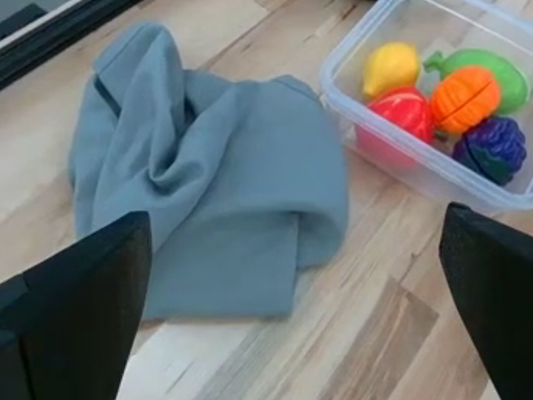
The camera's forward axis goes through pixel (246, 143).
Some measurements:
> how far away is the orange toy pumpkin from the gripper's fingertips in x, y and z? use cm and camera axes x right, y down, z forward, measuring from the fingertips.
(14.9, -5.6, 25.2)
